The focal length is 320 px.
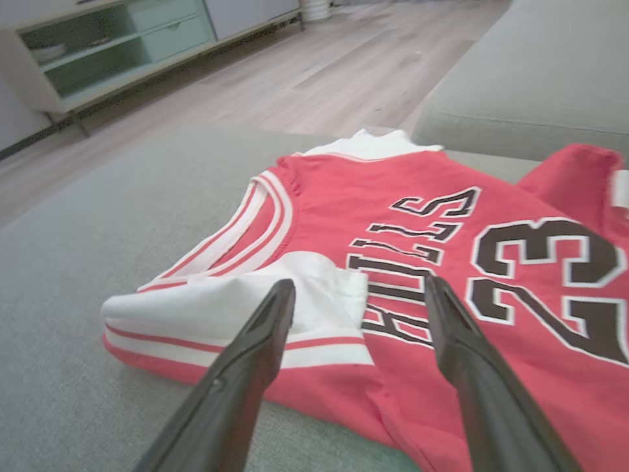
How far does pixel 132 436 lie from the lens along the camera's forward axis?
176 mm

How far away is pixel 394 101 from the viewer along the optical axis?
139.2 centimetres

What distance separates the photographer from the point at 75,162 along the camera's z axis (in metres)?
1.557

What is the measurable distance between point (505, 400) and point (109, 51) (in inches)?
92.47

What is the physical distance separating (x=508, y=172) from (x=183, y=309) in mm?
287

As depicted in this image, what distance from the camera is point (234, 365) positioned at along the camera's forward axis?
7.5 cm

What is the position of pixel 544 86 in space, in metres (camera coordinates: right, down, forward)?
(0.333, -0.219, 0.444)

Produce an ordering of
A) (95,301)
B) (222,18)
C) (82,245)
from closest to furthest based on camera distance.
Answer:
(95,301), (82,245), (222,18)

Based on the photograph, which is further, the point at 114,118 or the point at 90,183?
the point at 114,118

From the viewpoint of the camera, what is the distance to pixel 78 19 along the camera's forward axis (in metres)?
1.734

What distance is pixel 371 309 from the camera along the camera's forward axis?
0.183 meters

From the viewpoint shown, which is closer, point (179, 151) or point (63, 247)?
point (63, 247)

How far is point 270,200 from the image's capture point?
0.296 meters

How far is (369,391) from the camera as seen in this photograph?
14.6cm

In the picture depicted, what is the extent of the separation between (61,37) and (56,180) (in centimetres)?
77.4

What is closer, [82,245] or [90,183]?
[82,245]

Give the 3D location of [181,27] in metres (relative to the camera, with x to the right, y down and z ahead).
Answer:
(-0.745, -1.181, 1.998)

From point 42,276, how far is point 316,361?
283mm

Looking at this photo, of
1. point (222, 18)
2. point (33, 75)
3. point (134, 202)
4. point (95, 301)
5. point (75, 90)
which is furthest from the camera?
point (222, 18)

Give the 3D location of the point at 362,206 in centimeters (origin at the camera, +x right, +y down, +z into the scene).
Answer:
(3.9, -2.4, 26.5)

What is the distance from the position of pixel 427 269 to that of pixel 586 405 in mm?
104

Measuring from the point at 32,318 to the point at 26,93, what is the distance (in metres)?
1.979

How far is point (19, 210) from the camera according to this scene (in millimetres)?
1318
